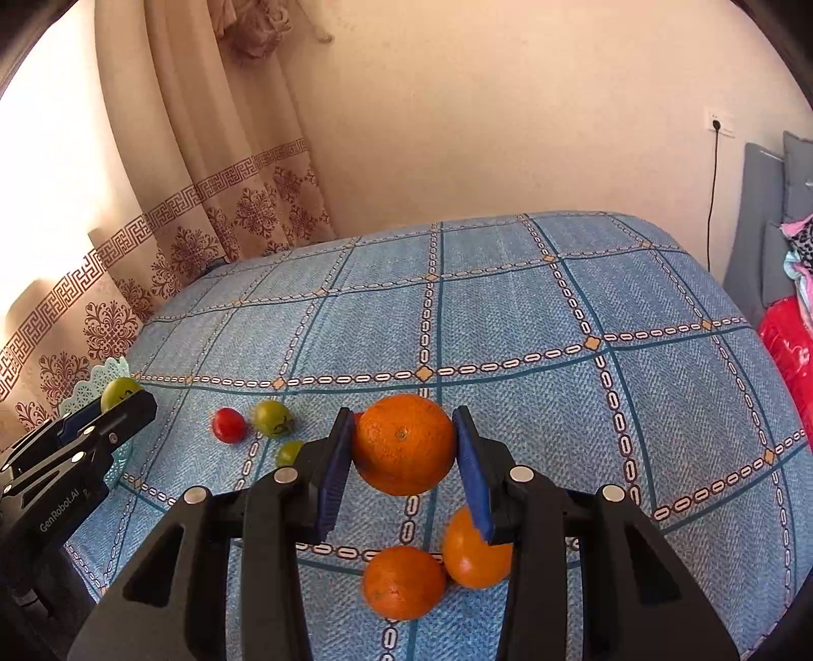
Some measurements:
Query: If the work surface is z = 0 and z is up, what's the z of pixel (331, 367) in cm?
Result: Its height is 0.0cm.
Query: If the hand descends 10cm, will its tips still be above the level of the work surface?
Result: No
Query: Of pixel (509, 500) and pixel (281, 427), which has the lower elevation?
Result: It's pixel (281, 427).
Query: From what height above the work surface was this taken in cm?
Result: The camera is at 17.3cm.
